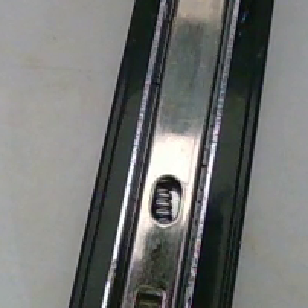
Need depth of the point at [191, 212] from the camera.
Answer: The depth is 11.3 cm.
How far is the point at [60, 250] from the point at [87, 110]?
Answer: Estimated: 3.5 cm.
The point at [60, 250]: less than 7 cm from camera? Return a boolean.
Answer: false
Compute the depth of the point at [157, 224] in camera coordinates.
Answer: The depth is 11.2 cm.
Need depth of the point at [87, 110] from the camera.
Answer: That's 14.8 cm.
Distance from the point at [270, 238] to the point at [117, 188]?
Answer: They're about 3.8 cm apart.
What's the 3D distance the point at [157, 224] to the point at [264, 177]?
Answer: About 4.0 cm apart.
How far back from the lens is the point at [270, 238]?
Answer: That's 14.0 cm.
